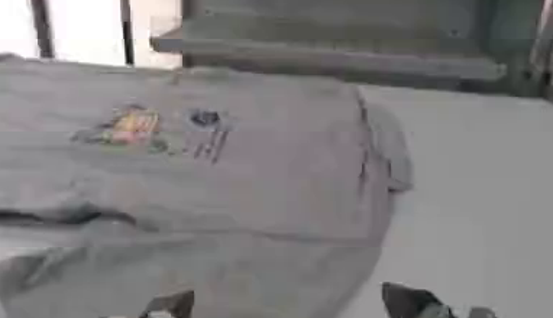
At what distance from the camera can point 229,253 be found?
308mm

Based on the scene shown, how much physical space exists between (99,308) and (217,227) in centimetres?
10.7

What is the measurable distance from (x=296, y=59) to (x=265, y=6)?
1.373 ft

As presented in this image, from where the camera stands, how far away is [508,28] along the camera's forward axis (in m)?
1.217

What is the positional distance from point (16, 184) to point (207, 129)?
19.8cm

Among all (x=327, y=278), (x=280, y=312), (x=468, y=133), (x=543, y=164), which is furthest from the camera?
(x=468, y=133)

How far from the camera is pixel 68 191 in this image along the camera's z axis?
1.220ft

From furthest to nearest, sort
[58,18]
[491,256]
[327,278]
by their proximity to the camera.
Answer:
1. [58,18]
2. [491,256]
3. [327,278]

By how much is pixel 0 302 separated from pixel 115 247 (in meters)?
0.067

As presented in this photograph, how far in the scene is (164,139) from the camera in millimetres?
488

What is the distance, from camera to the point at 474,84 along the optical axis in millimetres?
1439

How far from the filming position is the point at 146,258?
0.290m

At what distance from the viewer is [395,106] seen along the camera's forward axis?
63.4 cm

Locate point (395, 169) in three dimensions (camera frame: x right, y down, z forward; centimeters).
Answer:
(11.1, 1.1, 44.4)

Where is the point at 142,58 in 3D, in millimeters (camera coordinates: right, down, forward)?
(-526, -392, 1926)

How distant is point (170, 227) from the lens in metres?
0.332

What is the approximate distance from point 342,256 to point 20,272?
0.629ft

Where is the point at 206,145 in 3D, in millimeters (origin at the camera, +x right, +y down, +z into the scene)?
(-70, -13, 480)

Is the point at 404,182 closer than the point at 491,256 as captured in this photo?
No

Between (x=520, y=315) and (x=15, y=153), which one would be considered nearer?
(x=520, y=315)

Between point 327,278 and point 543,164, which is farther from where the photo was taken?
point 543,164

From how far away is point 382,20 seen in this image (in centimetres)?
155.2

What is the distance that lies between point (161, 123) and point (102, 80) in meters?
0.202
